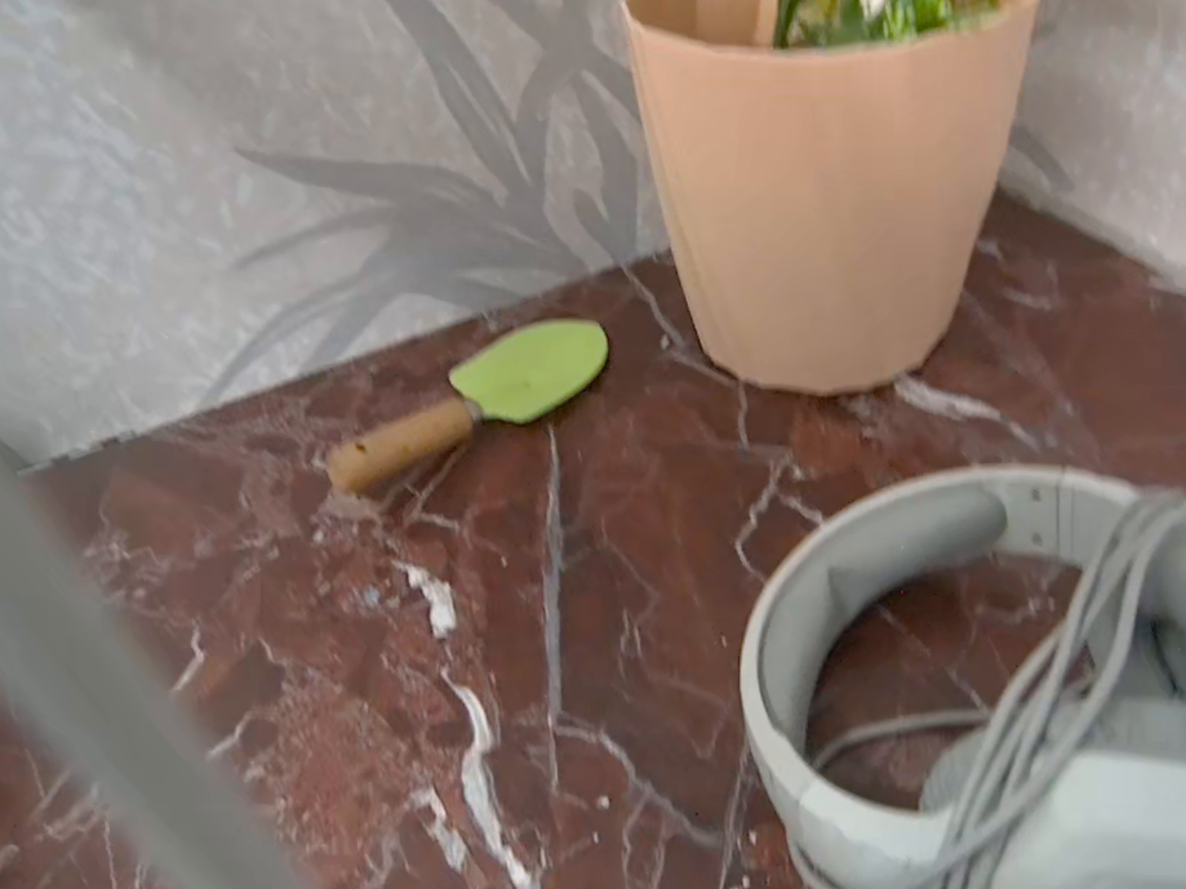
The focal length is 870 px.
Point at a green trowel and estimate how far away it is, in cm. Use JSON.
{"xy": [537, 368], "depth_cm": 53.0}
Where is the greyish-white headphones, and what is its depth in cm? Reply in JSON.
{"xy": [1156, 845], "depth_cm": 20.9}
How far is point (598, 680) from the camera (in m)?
0.38
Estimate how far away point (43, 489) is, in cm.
50.8
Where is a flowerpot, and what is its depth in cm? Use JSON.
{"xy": [830, 158], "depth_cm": 37.8}
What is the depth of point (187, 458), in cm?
51.3
